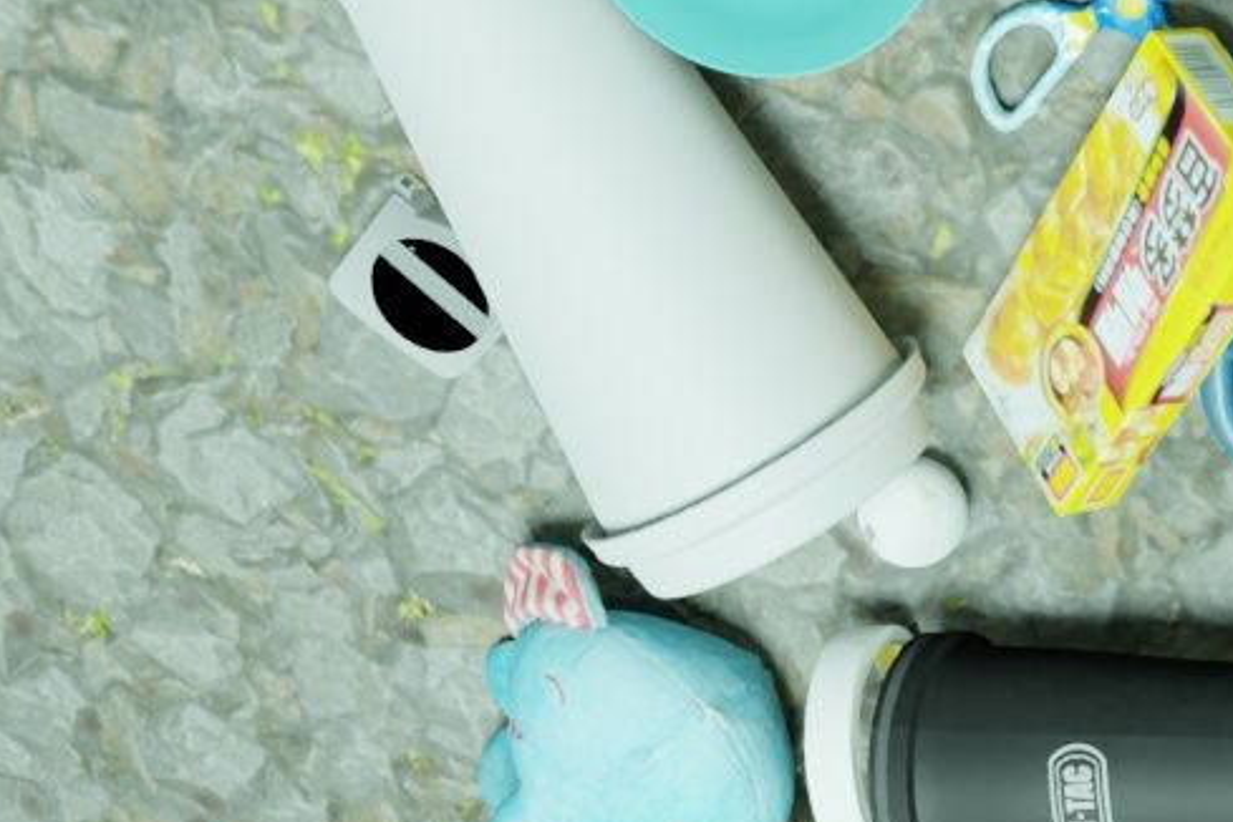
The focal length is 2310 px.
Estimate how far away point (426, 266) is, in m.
0.853
